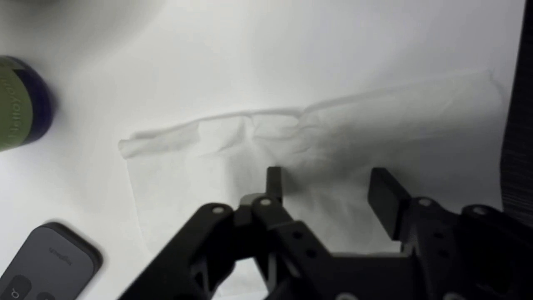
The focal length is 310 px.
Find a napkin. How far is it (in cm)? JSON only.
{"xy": [175, 183], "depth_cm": 18.4}
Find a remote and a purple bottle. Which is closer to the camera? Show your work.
Remote: pixel (50, 271), depth ~ 19.8 cm
Purple bottle: pixel (25, 103), depth ~ 15.6 cm
Depths: 15.6 < 19.8
Closer: purple bottle
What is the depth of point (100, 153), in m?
0.18
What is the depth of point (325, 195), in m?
0.18
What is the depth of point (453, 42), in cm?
15.2
